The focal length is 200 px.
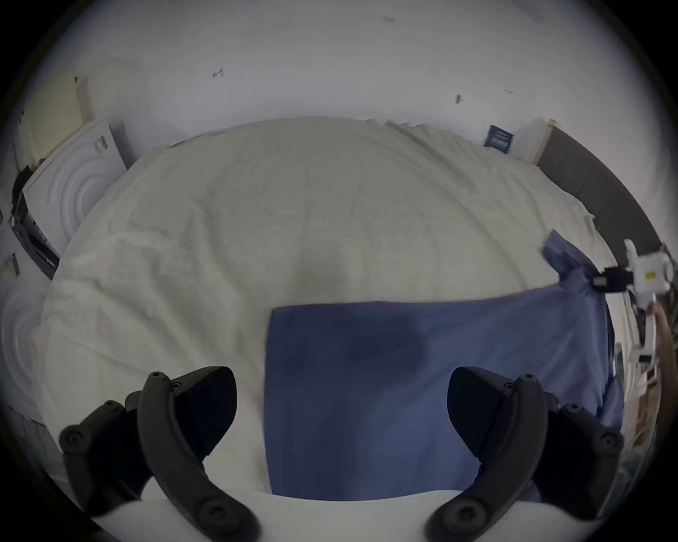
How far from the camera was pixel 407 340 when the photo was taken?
162 mm

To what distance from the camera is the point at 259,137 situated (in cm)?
44.8

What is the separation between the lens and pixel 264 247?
21.8 cm

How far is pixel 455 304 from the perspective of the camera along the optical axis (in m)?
0.18

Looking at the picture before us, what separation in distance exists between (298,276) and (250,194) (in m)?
0.17

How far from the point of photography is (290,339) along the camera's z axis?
0.525ft

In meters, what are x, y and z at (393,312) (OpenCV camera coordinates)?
(0.049, 0.037, 0.177)

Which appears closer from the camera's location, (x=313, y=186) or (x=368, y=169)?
(x=313, y=186)

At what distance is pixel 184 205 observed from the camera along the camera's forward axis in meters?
0.26

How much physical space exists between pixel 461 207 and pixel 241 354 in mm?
367

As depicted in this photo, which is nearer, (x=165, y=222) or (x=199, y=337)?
(x=199, y=337)

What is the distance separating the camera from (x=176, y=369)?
0.13 meters

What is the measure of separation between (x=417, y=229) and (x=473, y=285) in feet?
0.33

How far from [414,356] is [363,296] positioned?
0.07m

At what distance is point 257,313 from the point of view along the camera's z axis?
17.3cm

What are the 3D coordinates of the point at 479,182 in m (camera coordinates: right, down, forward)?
(0.318, -0.203, 0.355)

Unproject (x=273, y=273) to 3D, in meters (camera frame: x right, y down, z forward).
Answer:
(-0.067, 0.002, 0.199)

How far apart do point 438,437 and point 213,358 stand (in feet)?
0.67

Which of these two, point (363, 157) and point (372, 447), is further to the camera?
point (363, 157)

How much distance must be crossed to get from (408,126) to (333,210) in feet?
1.96

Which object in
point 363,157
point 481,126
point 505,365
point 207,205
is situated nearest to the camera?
point 505,365

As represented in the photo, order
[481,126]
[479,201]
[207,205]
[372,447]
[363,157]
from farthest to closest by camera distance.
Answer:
[481,126]
[363,157]
[479,201]
[207,205]
[372,447]

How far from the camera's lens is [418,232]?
0.24 meters
